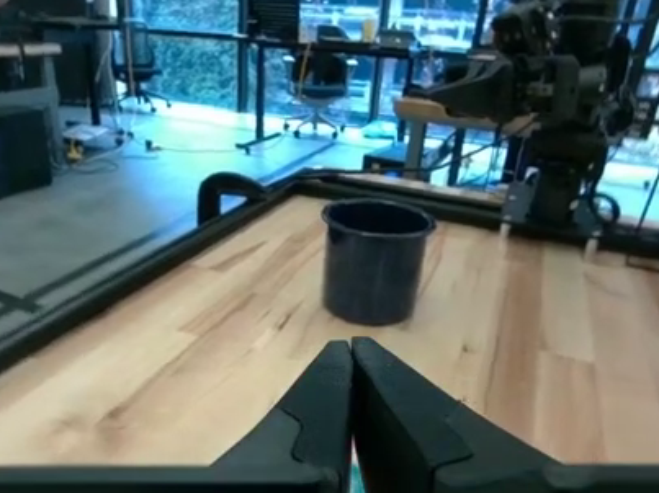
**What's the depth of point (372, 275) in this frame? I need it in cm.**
approx. 45.6 cm

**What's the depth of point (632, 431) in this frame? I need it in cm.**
approx. 37.3 cm

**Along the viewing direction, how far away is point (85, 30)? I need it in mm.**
approx. 4283 mm

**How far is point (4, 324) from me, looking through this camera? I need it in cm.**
approx. 190.1 cm

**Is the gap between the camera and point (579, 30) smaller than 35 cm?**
no

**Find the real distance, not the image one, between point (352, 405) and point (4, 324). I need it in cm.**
approx. 221.3 cm

